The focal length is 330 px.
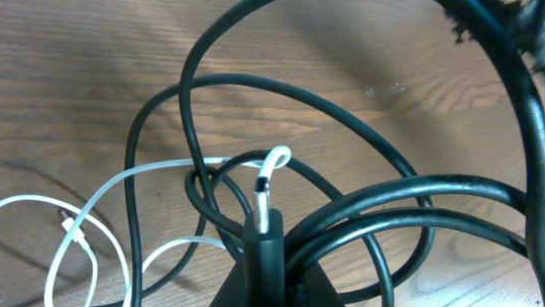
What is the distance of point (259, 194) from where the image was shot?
7.9 centimetres

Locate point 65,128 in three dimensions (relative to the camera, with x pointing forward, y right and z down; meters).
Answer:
(0.254, -0.160, -0.019)

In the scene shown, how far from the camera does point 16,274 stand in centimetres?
21.8

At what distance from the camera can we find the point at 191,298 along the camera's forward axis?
0.872 feet

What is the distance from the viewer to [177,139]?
0.295 meters

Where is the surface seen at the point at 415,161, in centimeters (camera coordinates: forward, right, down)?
(45.6, 20.1, 1.1)

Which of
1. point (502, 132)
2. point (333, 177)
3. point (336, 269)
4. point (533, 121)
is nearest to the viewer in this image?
point (533, 121)

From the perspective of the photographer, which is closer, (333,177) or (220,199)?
(220,199)

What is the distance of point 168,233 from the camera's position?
0.887 ft

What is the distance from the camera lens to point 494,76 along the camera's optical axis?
0.661 meters

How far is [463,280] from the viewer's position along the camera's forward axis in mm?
440

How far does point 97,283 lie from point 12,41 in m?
0.193

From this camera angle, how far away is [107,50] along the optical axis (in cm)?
28.6

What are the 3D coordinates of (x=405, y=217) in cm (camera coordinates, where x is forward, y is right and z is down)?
(8.8, 3.6, 1.7)

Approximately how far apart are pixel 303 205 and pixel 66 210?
0.689 ft

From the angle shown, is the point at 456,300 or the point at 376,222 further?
the point at 456,300

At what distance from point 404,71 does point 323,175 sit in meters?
0.251

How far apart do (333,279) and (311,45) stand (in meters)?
0.278

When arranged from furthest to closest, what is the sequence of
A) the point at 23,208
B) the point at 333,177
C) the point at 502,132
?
the point at 502,132
the point at 333,177
the point at 23,208

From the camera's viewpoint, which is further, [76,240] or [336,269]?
[336,269]

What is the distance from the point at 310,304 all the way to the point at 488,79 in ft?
2.442

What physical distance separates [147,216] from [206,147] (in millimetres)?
80

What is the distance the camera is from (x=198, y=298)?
0.880 ft
